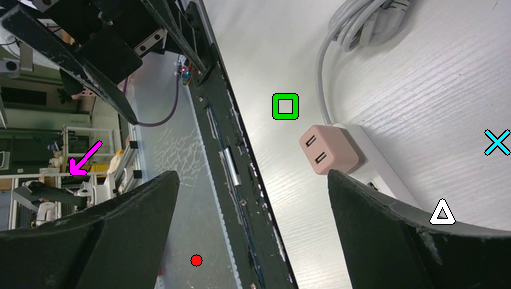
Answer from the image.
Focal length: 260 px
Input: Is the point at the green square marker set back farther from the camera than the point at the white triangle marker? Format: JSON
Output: {"value": true}
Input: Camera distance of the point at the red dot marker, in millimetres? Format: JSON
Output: {"value_mm": 529}
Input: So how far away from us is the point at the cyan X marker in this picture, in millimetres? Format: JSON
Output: {"value_mm": 188}
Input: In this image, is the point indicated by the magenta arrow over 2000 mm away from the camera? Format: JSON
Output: {"value": true}
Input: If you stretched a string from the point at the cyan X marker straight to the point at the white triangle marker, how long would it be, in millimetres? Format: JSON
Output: {"value_mm": 66}
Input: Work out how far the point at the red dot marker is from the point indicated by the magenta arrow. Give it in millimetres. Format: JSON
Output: {"value_mm": 4255}
